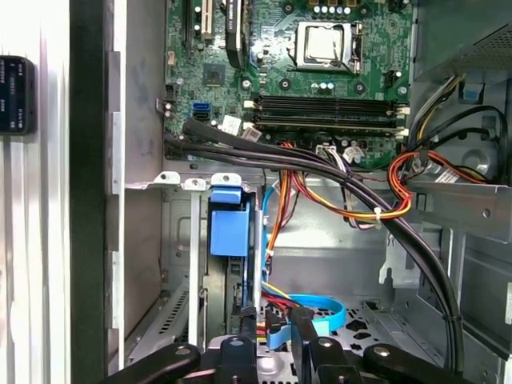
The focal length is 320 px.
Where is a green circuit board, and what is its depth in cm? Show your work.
Location: (386, 30)
Endpoints: (166, 67), (409, 67)
Span in the image = 409 - 166 = 243 px
Physical span ≈ 24.4 cm
Distance from the camera = focal length * physical span / span in the image = 320 * 24.4 / 243 = 32.1 cm
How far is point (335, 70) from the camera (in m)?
0.310
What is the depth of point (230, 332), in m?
0.191
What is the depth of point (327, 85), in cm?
31.1
